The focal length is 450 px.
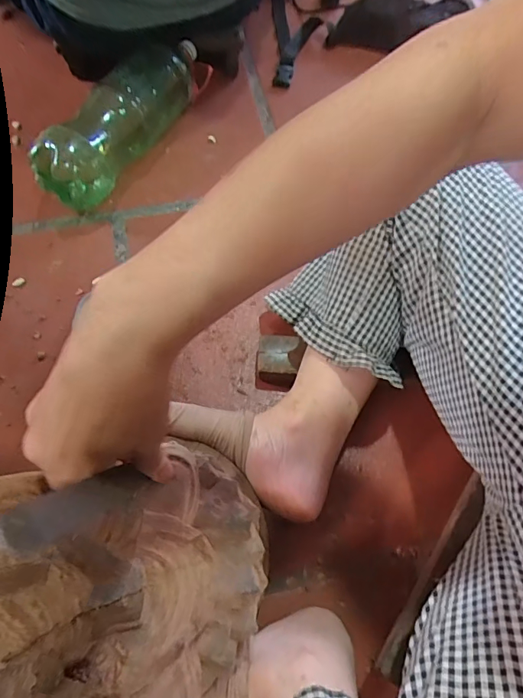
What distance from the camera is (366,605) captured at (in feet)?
1.489

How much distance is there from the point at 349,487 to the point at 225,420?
16.2cm

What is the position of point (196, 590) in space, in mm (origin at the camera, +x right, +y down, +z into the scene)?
(-48, 176, 325)

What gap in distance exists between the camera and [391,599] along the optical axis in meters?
0.459

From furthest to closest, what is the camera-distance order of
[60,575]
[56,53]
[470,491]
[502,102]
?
1. [56,53]
2. [470,491]
3. [60,575]
4. [502,102]

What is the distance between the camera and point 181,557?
0.319 m

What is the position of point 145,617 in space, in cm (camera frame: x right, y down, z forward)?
(-7.6, 17.7, 29.4)

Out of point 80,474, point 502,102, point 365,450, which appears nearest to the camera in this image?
point 502,102

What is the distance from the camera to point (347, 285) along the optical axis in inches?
18.52

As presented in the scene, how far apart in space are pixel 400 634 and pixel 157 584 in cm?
21.5

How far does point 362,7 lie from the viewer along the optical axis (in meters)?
0.763

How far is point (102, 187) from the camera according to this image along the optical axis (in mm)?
604

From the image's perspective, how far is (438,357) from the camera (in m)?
0.429

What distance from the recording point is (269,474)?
439 millimetres

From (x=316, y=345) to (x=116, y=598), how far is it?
0.297 m

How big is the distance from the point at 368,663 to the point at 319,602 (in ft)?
0.219

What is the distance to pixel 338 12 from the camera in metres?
0.773

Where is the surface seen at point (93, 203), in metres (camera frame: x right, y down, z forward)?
(-0.231, -0.200, 0.613)

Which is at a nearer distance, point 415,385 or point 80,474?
point 80,474

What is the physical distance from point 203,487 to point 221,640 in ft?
0.357

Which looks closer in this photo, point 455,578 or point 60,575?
point 60,575

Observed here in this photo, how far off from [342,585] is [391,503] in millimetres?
100
